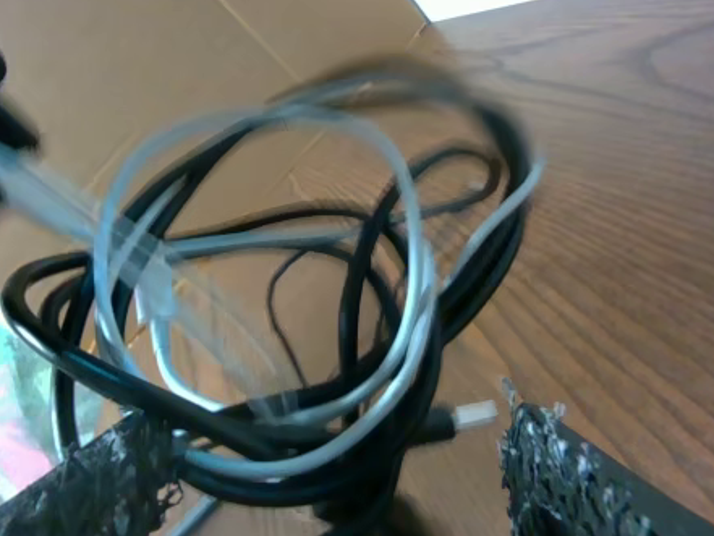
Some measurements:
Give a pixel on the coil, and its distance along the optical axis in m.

(295, 300), 0.536 m

